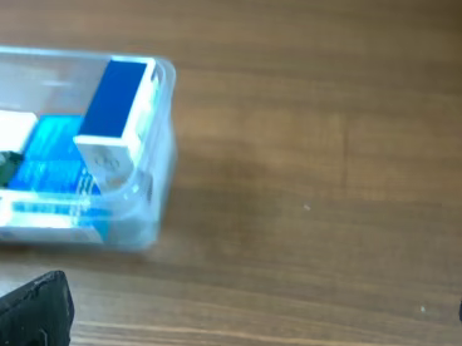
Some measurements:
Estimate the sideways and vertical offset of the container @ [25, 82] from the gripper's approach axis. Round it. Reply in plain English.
Aligning the claw with the container @ [25, 82] in gripper coordinates takes 24cm to the left and 3cm down.
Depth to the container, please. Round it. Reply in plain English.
From where the picture was taken, the container is about 38cm away.
